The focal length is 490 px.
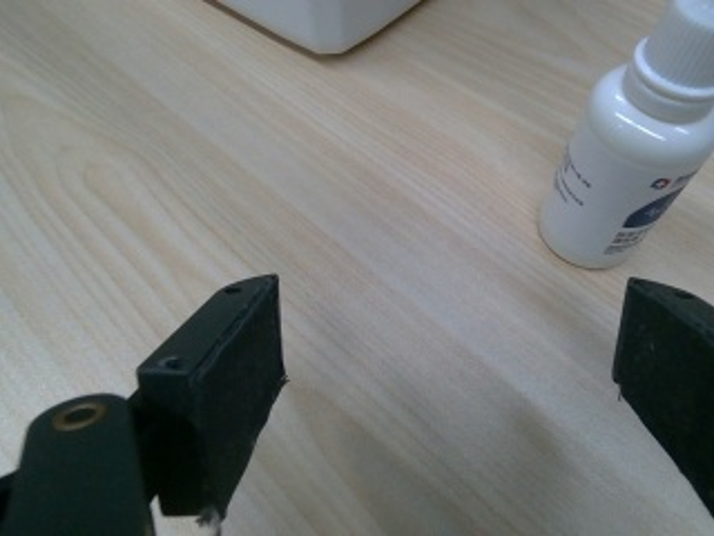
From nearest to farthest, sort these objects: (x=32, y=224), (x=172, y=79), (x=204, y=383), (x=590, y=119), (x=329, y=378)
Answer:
(x=204, y=383)
(x=590, y=119)
(x=329, y=378)
(x=32, y=224)
(x=172, y=79)

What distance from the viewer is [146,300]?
14.5 cm

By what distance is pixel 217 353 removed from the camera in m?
0.07

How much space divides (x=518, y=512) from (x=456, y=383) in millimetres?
34

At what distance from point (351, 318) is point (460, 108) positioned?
0.309 ft

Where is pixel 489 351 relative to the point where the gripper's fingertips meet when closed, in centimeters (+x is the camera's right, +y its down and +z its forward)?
(1.8, 1.7, 2.0)

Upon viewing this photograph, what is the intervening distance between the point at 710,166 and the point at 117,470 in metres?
0.19

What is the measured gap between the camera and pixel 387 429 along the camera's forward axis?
0.12 meters

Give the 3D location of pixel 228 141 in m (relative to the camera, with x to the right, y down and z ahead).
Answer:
(-0.045, -0.044, 0.175)

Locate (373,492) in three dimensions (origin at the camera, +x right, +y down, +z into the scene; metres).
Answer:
(0.004, 0.053, 0.115)

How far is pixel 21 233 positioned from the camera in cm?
15.9

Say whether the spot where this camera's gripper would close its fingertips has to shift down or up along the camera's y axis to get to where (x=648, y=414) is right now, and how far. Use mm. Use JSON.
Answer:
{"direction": "down", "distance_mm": 20}

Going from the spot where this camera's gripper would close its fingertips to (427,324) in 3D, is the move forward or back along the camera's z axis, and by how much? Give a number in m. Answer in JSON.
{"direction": "forward", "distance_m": 0.025}

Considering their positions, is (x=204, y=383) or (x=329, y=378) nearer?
(x=204, y=383)

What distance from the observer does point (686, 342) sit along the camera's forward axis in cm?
7.2

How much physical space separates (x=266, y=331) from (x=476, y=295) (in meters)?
0.07

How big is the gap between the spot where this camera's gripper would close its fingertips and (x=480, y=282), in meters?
0.04

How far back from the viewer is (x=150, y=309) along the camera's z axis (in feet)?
0.47

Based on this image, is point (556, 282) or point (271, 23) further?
point (271, 23)

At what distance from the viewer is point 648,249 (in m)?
0.14

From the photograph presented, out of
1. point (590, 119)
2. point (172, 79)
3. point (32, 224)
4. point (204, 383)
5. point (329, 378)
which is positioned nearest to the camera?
point (204, 383)

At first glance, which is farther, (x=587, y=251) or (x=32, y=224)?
(x=32, y=224)

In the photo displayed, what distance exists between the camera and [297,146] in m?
0.17

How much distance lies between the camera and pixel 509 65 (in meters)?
0.19

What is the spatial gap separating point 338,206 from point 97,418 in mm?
108

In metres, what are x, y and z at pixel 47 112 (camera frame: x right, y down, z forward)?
(-0.111, -0.056, 0.185)

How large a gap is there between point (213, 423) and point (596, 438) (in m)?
0.10
